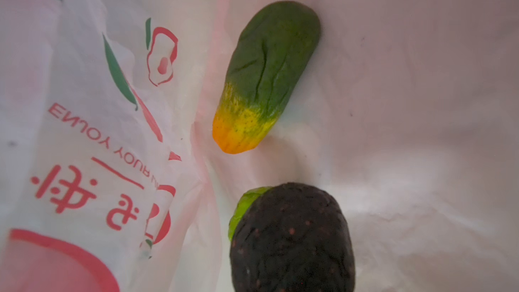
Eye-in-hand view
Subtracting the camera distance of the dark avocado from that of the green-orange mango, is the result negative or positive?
positive
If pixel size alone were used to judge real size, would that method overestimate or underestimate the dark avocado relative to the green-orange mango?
overestimate
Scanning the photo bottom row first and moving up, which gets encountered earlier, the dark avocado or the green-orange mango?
the dark avocado
